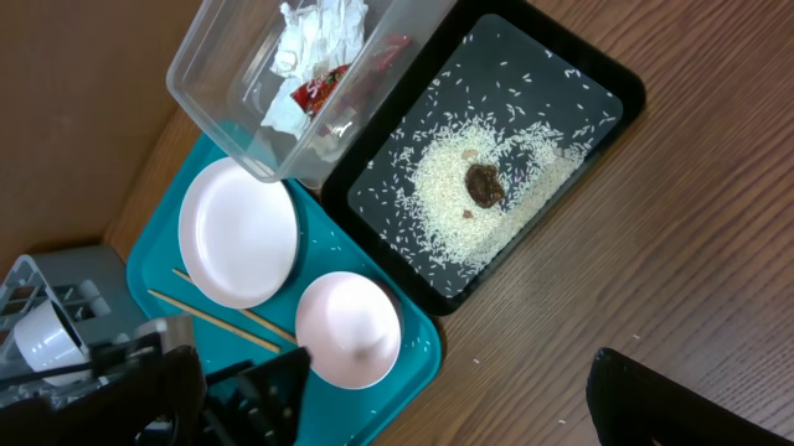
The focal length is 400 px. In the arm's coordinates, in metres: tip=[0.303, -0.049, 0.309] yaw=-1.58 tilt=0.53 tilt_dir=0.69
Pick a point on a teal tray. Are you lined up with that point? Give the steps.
Teal tray: pixel (345, 415)
Going straight down, the gripper lands at: (510, 247)
Gap right in the image ~ -0.182 m
Gap up in the image ~ -0.203 m
Image right, in the arm's axes = (cos(yaw), sin(yaw)) = (cos(-1.58), sin(-1.58)) = (-0.009, -1.000)
Image up, in the arm's axes = (-sin(yaw), cos(yaw)) = (1.000, -0.009)
Move = gap right * image right + gap up * image up = -0.182 * (-0.009, -1.000) + (-0.203) * (1.000, -0.009) = (-0.201, 0.184) m
New position = tip + move = (0.303, -0.049) + (-0.201, 0.184) = (0.102, 0.135) m
Distance to move = sqrt((-0.201)**2 + 0.184**2) = 0.273 m
Lined up (within 0.02 m)? 0.273 >= 0.02, so no
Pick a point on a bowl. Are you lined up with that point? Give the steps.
Bowl: pixel (349, 330)
Going straight down, the gripper lands at: (510, 247)
Gap right in the image ~ -0.174 m
Gap up in the image ~ -0.100 m
Image right, in the arm's axes = (cos(yaw), sin(yaw)) = (cos(-1.58), sin(-1.58)) = (-0.009, -1.000)
Image up, in the arm's axes = (-sin(yaw), cos(yaw)) = (1.000, -0.009)
Move = gap right * image right + gap up * image up = -0.174 * (-0.009, -1.000) + (-0.100) * (1.000, -0.009) = (-0.098, 0.175) m
New position = tip + move = (0.303, -0.049) + (-0.098, 0.175) = (0.205, 0.126) m
Distance to move = sqrt((-0.098)**2 + 0.175**2) = 0.201 m
Lined up (within 0.02 m)? 0.201 >= 0.02, so no
